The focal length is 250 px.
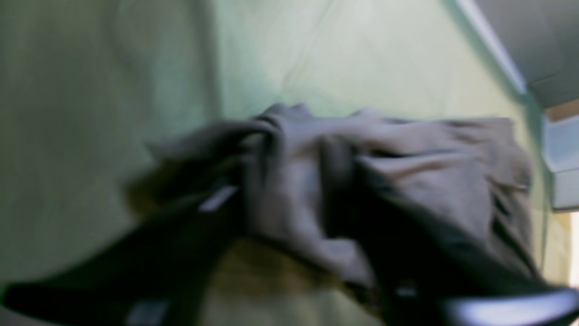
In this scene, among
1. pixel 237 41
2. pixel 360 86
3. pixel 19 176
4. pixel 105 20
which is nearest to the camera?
pixel 19 176

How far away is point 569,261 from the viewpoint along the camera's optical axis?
51.7cm

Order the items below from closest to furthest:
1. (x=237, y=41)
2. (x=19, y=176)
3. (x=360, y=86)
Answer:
(x=19, y=176)
(x=237, y=41)
(x=360, y=86)

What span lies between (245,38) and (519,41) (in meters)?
0.64

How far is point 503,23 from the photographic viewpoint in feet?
1.72

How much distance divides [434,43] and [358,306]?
424mm

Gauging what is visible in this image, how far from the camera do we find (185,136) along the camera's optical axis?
0.19 metres

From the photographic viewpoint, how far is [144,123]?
0.18 metres

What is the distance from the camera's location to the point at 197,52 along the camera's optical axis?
0.21 metres

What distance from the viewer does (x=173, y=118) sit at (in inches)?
7.43

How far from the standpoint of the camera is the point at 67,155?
0.505 ft

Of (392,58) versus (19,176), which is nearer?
(19,176)

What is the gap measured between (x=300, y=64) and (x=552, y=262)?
61.8 cm

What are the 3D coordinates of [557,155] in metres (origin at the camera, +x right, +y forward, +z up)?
(0.626, 0.572, 0.024)

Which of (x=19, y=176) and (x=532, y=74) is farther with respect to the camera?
(x=532, y=74)

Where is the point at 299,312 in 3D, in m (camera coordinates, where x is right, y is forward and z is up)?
(0.004, 0.206, -0.124)

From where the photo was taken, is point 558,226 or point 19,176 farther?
point 558,226

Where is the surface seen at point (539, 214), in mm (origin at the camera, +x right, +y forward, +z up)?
(489, 482, -98)

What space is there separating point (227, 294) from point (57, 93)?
0.588ft

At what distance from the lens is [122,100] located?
0.17m

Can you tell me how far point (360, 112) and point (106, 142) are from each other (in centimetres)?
24.0

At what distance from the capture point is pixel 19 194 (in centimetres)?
14.0

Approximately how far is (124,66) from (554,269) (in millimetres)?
751
